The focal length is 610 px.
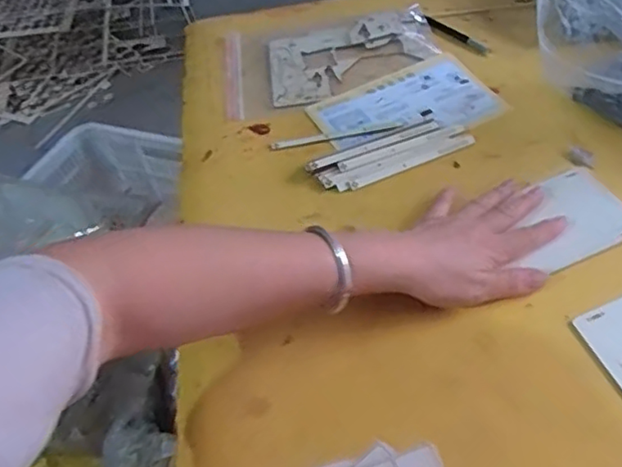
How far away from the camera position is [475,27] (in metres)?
0.820

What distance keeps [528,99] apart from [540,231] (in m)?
0.220

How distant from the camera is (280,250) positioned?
431 mm

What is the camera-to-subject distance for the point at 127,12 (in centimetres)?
263.2

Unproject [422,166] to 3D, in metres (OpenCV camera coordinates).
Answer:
(0.119, -0.071, 0.633)

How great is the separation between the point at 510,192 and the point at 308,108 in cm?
27.8

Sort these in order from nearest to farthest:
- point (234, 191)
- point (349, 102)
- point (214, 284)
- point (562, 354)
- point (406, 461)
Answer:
point (406, 461) → point (214, 284) → point (562, 354) → point (234, 191) → point (349, 102)

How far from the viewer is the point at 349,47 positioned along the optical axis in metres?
0.812

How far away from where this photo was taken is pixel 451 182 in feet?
1.984

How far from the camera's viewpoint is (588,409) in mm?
437

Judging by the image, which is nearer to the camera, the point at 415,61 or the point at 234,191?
the point at 234,191

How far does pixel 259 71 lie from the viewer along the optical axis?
80.0 centimetres

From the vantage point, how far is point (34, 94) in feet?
7.498

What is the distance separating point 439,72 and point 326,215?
0.265 meters

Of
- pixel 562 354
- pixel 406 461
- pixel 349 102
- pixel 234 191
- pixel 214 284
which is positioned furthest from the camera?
pixel 349 102

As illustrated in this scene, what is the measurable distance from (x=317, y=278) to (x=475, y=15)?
584mm

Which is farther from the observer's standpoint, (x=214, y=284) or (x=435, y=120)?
(x=435, y=120)

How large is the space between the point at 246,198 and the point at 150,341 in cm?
25.4

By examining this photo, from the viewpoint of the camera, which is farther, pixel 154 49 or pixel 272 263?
pixel 154 49

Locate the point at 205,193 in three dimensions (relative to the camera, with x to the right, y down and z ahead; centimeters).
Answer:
(-11.1, -4.4, 66.8)

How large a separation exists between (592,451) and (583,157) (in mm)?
317

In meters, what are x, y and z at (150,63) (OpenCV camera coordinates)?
(-0.633, -0.683, 2.477)

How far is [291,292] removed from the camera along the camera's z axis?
0.446 metres
